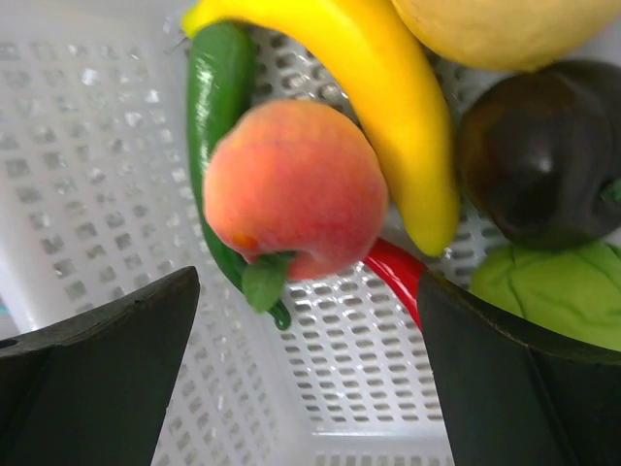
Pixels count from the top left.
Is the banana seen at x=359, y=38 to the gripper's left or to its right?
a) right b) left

a)

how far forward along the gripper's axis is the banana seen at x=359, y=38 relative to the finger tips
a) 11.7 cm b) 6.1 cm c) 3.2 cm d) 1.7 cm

b)

